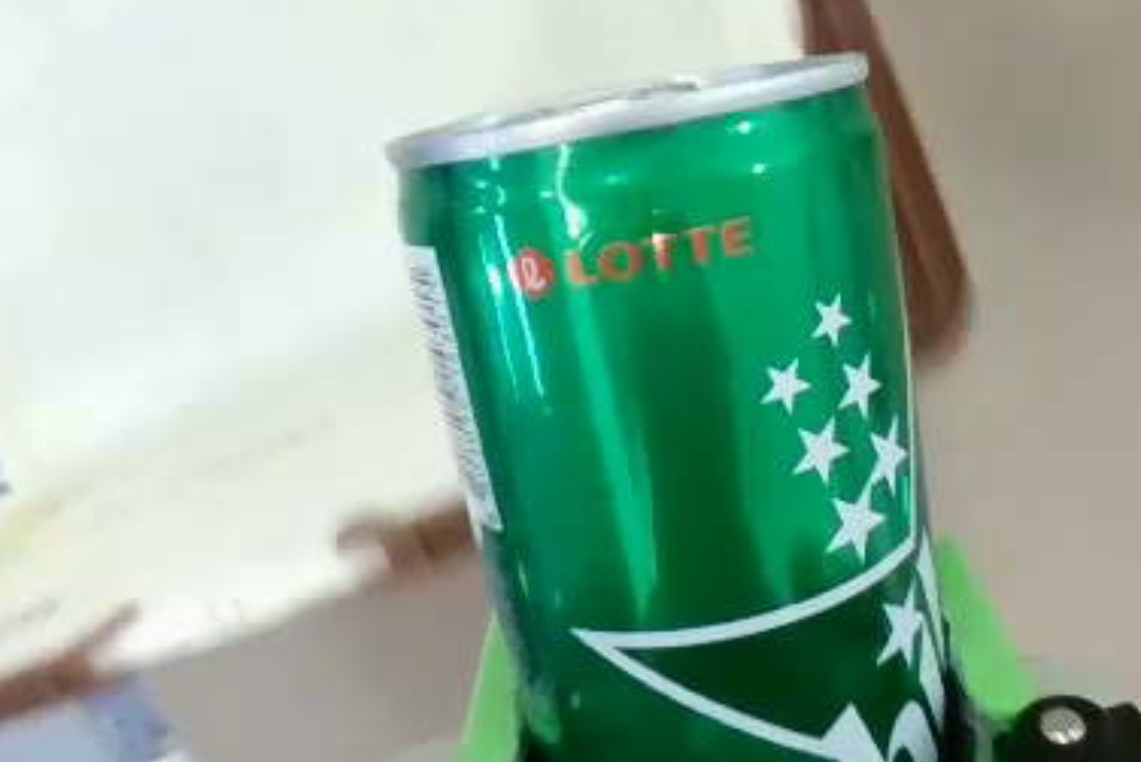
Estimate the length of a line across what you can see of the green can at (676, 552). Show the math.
Physical size ≈ 4.7 cm
Edges: (493, 585), (923, 509)
Apparent size = √((923 - 493)² + (585 - 509)²) = 437 px
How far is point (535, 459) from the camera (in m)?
0.106
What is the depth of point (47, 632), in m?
0.276
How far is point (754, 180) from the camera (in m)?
0.098
